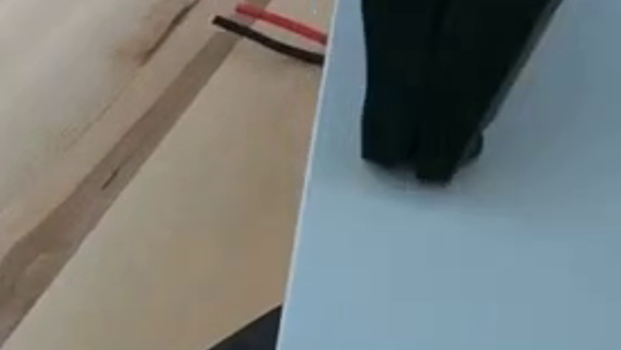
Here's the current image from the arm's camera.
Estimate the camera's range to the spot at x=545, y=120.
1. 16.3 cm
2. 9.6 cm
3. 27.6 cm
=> 2
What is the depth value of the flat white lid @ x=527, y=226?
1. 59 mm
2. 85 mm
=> 2
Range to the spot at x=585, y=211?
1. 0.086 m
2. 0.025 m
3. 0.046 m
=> 1
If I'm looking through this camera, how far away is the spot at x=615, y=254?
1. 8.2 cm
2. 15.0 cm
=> 1
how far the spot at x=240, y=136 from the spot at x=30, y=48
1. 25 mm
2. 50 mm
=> 2
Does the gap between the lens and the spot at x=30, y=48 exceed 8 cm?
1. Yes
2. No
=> 1
